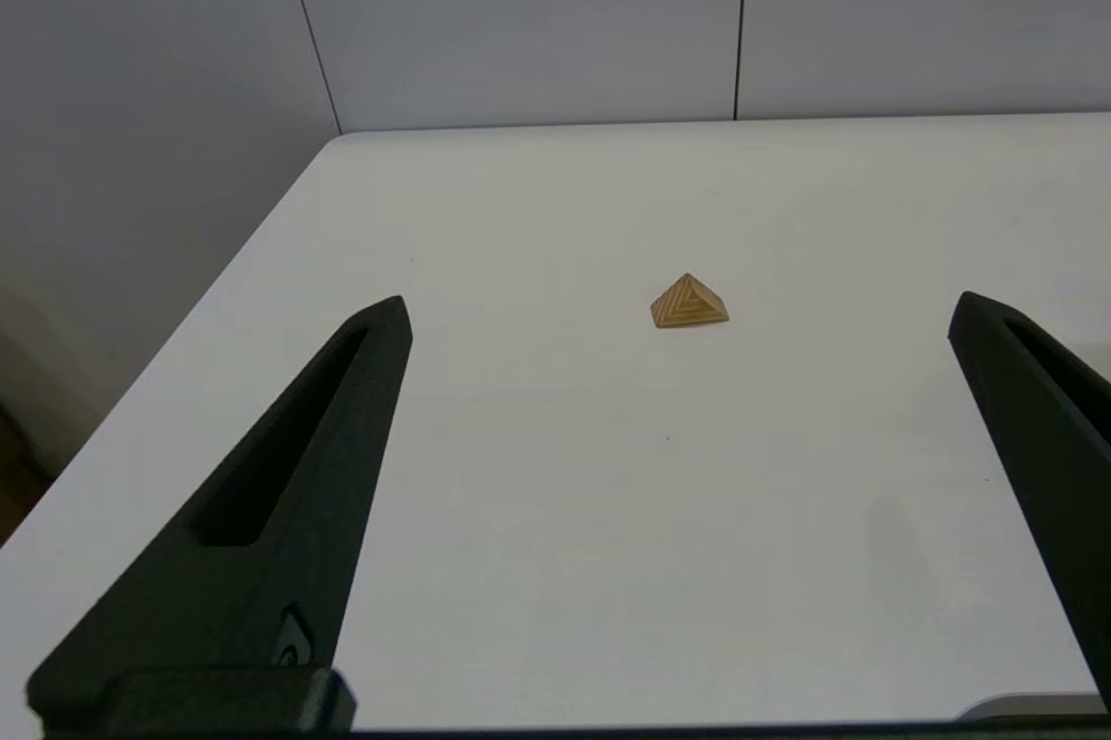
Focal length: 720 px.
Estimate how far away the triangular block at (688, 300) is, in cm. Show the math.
Real size ≈ 4.4 cm
Endpoints: (651, 305), (719, 296)
Apparent size = √((719 - 651)² + (305 - 296)²) = 69 px
Depth = focal length × real size / apparent size = 720 × 4.4 / 69 = 45.9 cm
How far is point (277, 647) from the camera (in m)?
0.071
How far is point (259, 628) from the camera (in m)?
0.068
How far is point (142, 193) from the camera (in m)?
0.771
